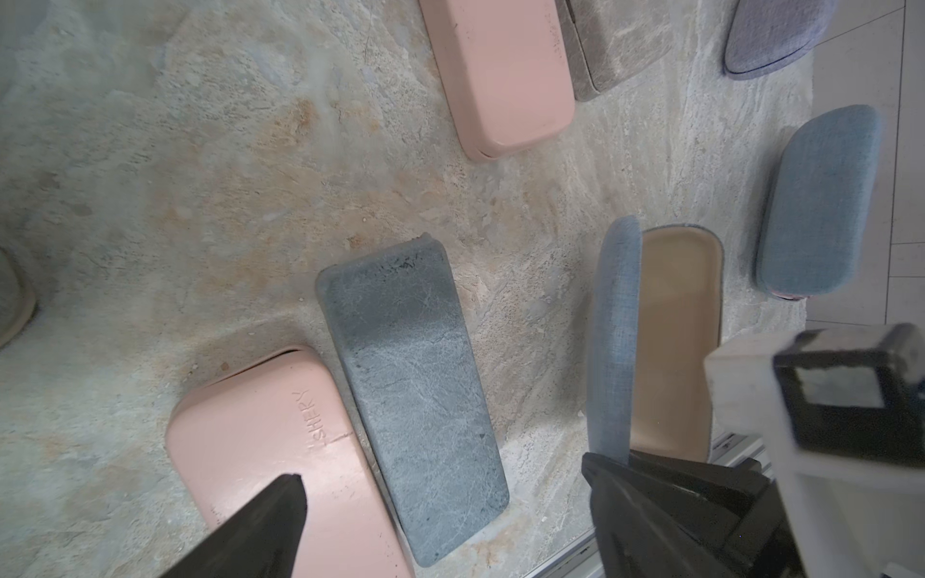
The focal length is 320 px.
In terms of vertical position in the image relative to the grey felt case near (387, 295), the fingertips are further down.
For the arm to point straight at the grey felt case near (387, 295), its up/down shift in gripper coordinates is 2.2 cm up.
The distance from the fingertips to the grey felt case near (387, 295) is 8.4 cm.
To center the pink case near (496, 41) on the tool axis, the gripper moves 2.4 cm right and 12.6 cm up.
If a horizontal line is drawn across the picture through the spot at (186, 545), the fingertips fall above it.
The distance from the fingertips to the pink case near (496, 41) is 19.2 cm.
